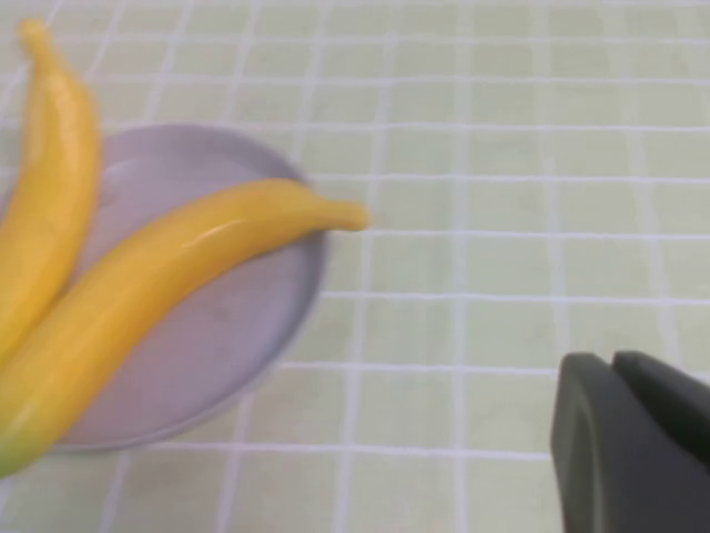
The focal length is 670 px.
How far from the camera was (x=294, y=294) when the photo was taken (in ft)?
1.141

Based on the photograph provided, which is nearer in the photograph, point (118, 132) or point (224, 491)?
point (224, 491)

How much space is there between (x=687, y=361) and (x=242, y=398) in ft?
0.696

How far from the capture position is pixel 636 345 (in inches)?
12.91

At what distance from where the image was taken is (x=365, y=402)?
31.7cm

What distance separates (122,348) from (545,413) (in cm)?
19.5

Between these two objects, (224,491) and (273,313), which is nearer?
(224,491)

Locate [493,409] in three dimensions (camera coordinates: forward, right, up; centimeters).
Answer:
(31.2, 6.5, -5.9)

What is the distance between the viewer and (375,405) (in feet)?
1.035

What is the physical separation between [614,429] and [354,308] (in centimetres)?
26.2

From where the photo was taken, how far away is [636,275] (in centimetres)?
35.1

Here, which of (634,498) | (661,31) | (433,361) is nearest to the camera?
(634,498)

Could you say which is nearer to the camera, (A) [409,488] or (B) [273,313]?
(A) [409,488]

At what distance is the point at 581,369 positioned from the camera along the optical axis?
0.358 feet

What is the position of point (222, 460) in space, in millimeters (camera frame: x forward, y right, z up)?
(304, -59, -81)

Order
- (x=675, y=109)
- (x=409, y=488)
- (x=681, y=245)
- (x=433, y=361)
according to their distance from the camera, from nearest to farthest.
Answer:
(x=409, y=488), (x=433, y=361), (x=681, y=245), (x=675, y=109)

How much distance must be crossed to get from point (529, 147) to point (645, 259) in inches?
3.87

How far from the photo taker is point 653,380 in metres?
0.104

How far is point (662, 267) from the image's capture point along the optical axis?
1.161 ft

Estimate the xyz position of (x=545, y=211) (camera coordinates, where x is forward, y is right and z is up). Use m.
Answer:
(0.379, 0.108, 0.039)

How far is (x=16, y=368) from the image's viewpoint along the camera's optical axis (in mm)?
275

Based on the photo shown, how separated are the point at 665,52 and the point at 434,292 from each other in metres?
0.250

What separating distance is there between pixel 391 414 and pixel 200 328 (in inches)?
4.21
